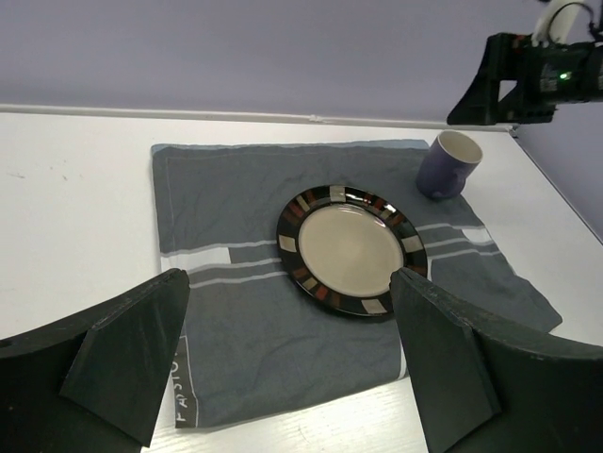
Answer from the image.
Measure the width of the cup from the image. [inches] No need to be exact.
3 inches
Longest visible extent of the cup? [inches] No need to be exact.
5 inches
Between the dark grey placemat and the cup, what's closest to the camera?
the dark grey placemat
